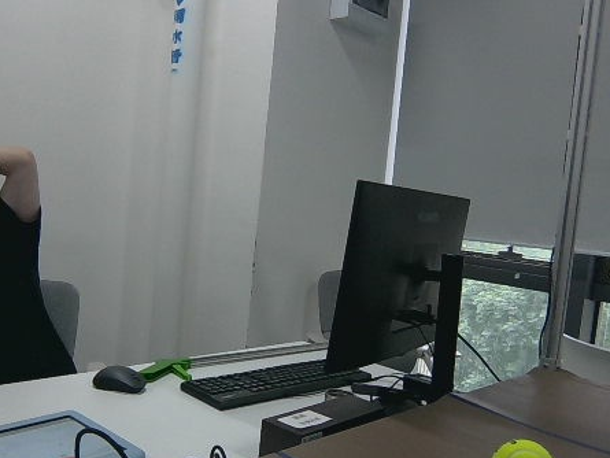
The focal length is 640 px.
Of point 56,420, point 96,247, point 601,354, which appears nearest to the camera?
point 56,420

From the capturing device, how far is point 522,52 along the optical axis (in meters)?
2.666

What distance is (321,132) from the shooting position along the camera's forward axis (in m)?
2.678

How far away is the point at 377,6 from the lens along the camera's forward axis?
2828mm

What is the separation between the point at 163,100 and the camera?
2.704 meters

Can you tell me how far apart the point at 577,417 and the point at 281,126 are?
1728 mm

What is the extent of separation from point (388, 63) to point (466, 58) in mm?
353

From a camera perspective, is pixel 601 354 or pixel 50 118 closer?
pixel 601 354

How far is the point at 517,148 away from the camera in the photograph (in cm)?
266.4

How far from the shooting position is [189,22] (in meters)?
2.612

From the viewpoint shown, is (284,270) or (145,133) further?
(145,133)

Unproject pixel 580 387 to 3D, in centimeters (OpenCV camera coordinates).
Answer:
(52.3, 30.1, 121.6)

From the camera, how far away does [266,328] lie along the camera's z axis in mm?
2527

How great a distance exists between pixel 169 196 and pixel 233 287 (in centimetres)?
48.7

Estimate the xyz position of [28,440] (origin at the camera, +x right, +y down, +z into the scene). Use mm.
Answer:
(-397, 304, 888)

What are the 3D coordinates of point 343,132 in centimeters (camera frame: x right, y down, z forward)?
(16.5, -41.7, 277.7)

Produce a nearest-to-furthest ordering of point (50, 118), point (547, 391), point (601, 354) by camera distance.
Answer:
point (547, 391) → point (601, 354) → point (50, 118)

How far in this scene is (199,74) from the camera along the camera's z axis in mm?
2659

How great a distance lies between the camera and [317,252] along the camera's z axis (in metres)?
2.714

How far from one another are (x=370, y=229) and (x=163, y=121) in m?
1.847

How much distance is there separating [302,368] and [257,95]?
4.375ft

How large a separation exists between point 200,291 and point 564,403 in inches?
69.03

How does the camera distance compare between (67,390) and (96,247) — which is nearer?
(67,390)
